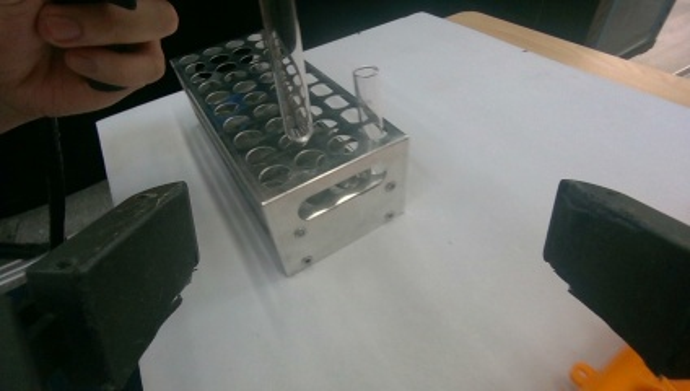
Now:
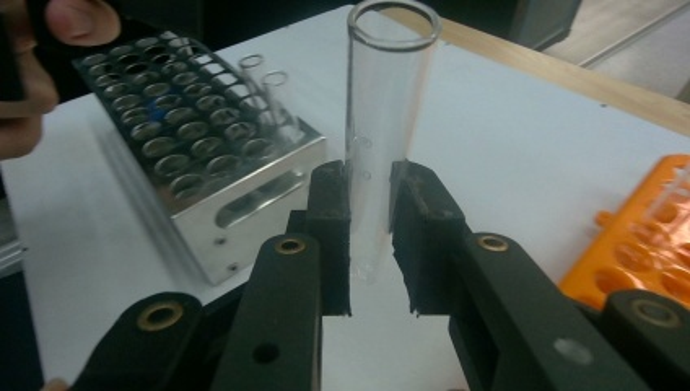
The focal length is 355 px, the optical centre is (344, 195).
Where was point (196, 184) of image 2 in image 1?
[283, 175]
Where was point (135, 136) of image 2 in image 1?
[226, 128]
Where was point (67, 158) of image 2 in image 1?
[156, 149]
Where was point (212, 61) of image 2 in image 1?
[290, 62]
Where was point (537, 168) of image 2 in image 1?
[631, 182]
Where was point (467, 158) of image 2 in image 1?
[549, 168]
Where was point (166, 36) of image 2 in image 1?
[253, 39]
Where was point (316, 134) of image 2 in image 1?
[399, 133]
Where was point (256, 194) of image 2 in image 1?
[335, 189]
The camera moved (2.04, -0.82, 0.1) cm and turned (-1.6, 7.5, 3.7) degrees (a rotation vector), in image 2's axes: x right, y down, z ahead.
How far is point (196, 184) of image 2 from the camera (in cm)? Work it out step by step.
Match in image 1: (283, 175)
Lens distortion: small
Corrected for the turn = (283, 175) rotated by (1.6, -7.5, -3.7) degrees = (232, 170)
Disparity in x = 232 - 196 = 36 px
Pixels from centre = 232 - 344 = -112 px
Depth = (focal length × move right - pixels from centre × move ahead) / disparity = (355 × 2.04 - (-112) × 0.1) / 36 = (724.2 - (-11.2)) / 36 = 735.4 / 36 = 20.4 cm
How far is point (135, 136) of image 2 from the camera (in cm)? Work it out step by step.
Match in image 1: (226, 128)
Lens distortion: small
Corrected for the turn = (226, 128) rotated by (1.6, -7.5, -3.7) degrees = (166, 123)
Disparity in x = 166 - 135 = 31 px
Pixels from centre = 166 - 344 = -178 px
Depth = (focal length × move right - pixels from centre × move ahead) / disparity = (355 × 2.04 - (-178) × 0.1) / 31 = (724.2 - (-17.8)) / 31 = 742 / 31 = 23.9 cm
